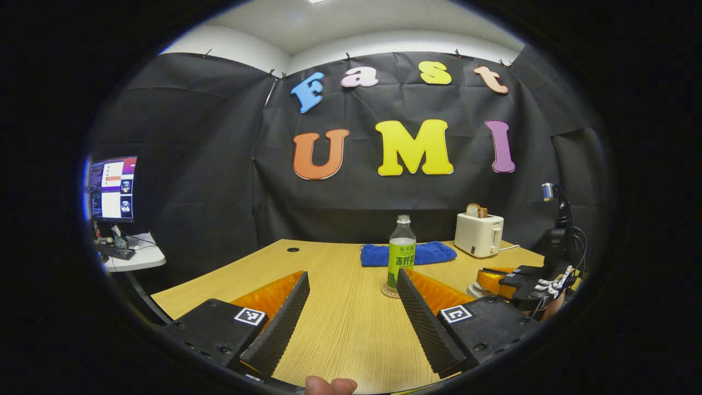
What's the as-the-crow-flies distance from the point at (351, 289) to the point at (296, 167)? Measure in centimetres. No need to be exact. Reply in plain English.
It's about 69 centimetres.
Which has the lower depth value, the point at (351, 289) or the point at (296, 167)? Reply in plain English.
The point at (351, 289) is closest.
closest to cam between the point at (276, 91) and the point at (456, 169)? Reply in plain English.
The point at (456, 169) is in front.
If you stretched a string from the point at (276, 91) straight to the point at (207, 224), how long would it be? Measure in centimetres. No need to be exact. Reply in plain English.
The distance is about 106 centimetres.
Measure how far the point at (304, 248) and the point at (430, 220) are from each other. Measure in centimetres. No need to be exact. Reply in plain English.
About 55 centimetres, straight-line.
